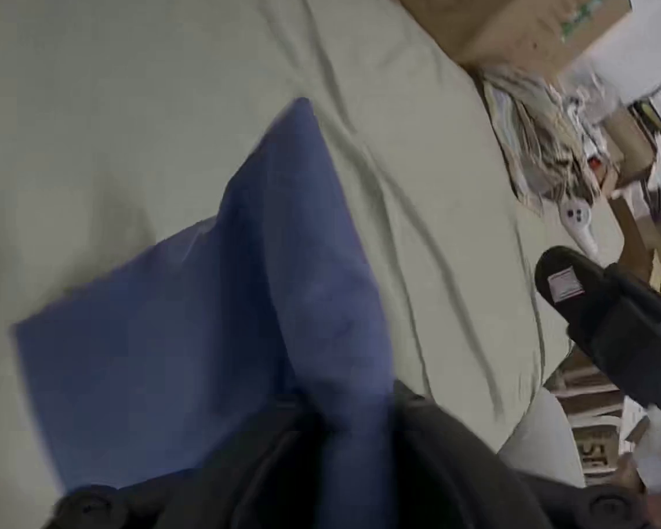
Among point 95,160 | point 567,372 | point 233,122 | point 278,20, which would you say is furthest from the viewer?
point 567,372

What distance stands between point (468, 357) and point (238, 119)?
0.32 m

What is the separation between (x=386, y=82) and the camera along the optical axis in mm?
428

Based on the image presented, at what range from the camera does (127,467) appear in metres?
0.14

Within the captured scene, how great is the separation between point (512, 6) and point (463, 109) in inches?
11.59

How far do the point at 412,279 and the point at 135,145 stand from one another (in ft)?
0.89

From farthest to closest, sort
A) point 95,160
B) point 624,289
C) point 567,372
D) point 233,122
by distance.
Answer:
point 567,372 → point 233,122 → point 95,160 → point 624,289

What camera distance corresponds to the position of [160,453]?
158mm

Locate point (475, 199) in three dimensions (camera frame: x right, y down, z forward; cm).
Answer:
(19.4, -8.6, 40.7)

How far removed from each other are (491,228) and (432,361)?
21.9 centimetres

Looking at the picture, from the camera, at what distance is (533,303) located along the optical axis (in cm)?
37.6

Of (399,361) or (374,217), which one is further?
(374,217)

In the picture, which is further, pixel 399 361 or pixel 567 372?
pixel 567 372

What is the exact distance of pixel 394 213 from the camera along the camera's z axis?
32.3 cm

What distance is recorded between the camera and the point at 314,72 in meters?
0.36

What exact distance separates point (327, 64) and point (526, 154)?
41.3 centimetres

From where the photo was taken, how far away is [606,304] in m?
0.14

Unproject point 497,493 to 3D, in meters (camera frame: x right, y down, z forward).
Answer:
(0.032, 0.047, 0.050)

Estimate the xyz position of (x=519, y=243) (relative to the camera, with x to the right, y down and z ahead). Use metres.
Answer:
(0.267, -0.028, 0.416)

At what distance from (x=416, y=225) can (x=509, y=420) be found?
0.23 meters

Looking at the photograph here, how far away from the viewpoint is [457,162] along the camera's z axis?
422 millimetres

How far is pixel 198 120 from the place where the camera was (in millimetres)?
268
